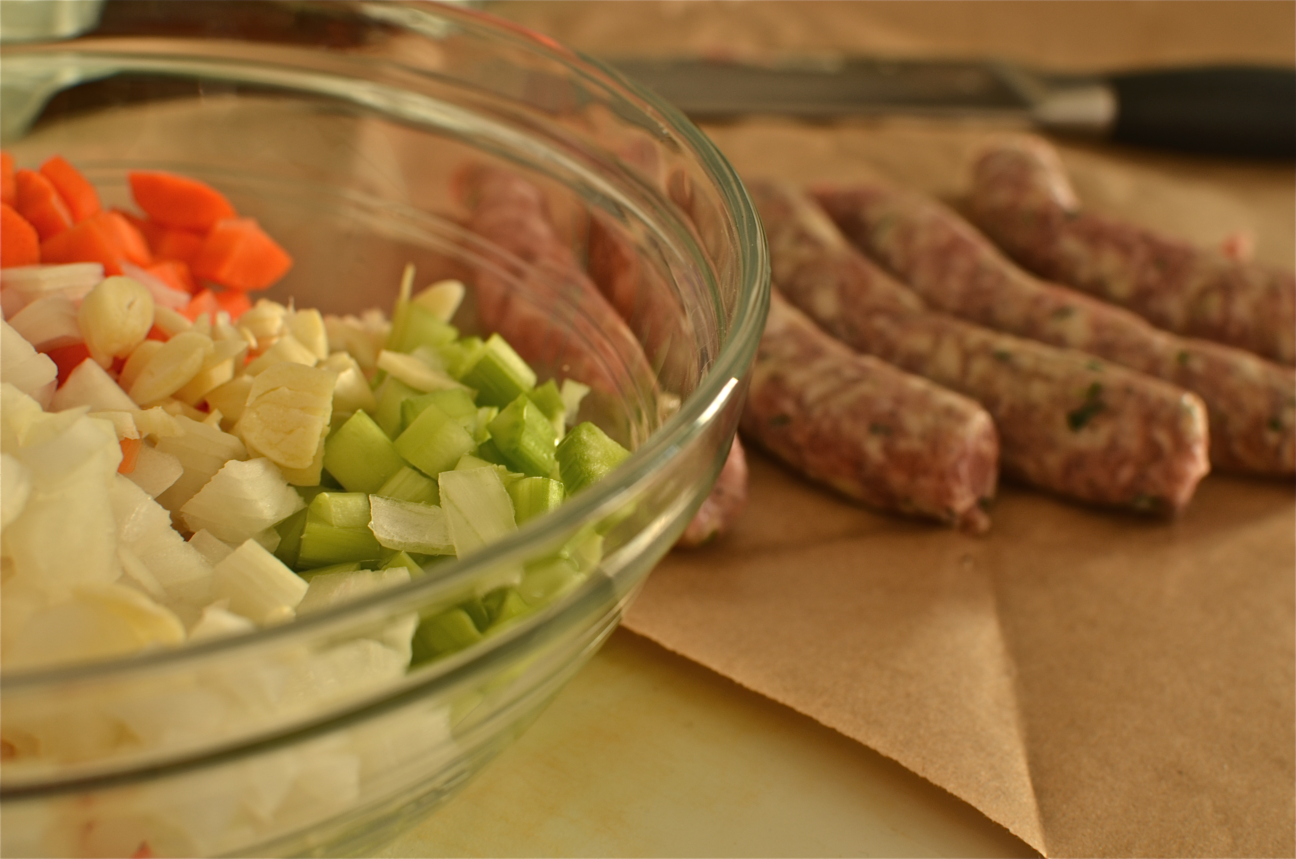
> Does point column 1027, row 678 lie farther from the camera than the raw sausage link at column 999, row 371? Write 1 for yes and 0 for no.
0
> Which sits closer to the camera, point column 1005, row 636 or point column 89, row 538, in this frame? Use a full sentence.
In the depth comparison of point column 1005, row 636 and point column 89, row 538, the closer one is point column 89, row 538.
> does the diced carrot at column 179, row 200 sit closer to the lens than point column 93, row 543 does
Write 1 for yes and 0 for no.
0
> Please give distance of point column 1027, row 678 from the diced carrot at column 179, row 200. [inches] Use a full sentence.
The distance from point column 1027, row 678 to the diced carrot at column 179, row 200 is 6.5 inches.
